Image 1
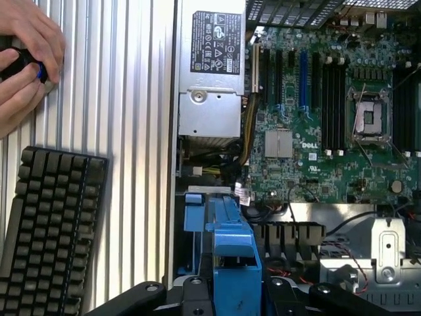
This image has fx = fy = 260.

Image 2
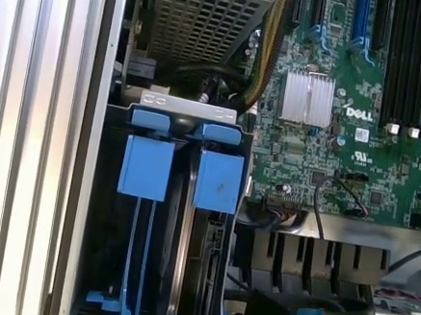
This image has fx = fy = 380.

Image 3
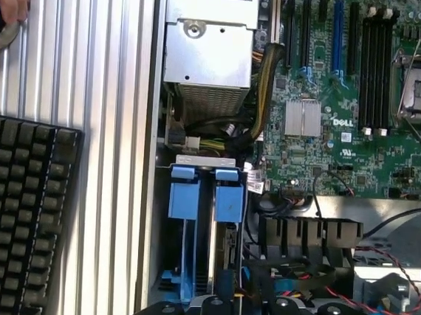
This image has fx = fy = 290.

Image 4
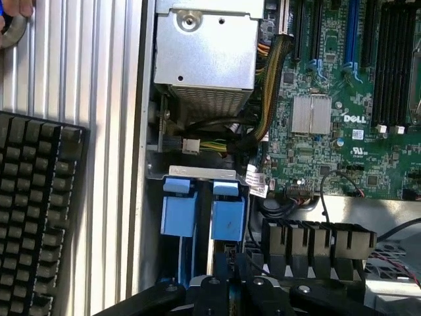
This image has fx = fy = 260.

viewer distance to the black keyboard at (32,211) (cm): 29
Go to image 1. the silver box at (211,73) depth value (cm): 26
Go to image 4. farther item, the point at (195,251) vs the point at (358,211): point at (358,211)
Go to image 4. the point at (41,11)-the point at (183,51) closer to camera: point at (183,51)
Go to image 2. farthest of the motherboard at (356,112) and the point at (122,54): motherboard at (356,112)
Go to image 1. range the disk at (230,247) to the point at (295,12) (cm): 39
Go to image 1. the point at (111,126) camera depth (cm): 42
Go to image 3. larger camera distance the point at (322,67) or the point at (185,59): point at (322,67)
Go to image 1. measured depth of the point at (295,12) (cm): 38
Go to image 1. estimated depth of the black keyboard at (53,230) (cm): 37
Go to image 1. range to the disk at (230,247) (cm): 11
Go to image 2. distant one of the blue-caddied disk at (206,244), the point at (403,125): point at (403,125)
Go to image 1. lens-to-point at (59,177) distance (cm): 37
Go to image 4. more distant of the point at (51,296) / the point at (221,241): point at (51,296)
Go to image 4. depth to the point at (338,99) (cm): 30
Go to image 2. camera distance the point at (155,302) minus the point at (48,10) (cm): -12
